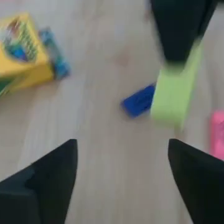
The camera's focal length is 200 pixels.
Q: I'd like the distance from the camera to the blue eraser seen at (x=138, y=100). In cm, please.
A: 20.7 cm
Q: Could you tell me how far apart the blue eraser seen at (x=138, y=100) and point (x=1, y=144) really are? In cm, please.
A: 13.5 cm
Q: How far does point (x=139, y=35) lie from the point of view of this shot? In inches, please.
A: 10.1 in
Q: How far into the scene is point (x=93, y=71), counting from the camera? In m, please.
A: 0.222 m
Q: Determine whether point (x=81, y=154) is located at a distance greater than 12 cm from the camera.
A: Yes
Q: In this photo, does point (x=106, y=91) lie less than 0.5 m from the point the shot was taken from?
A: Yes
